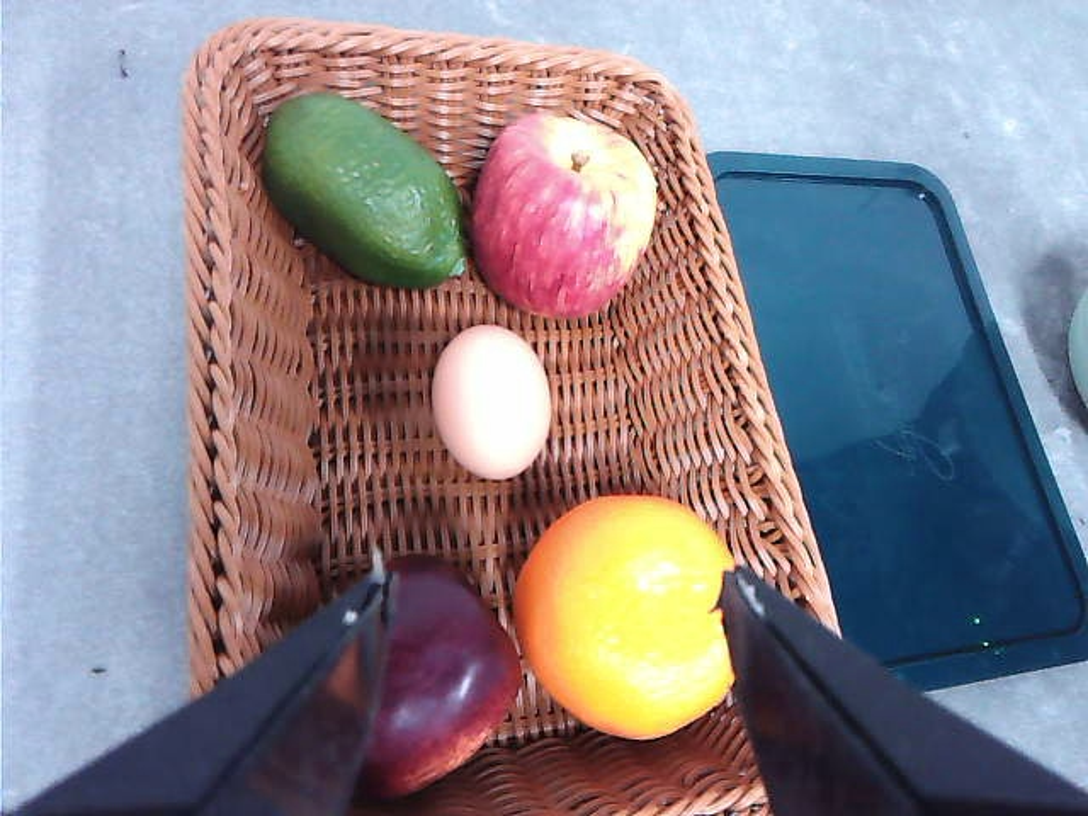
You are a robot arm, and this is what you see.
Which direction, left or right, should a viewer glance to move from the apple over to the avocado in this picture?
Answer:
left
On which side should I place a label so it sits over the avocado, right or left?
Answer:
left
Treating the image as a 2D array with row 0 at the bottom, is the egg @ (490, 403) in a lower-numbered row than the avocado?
Answer:
yes
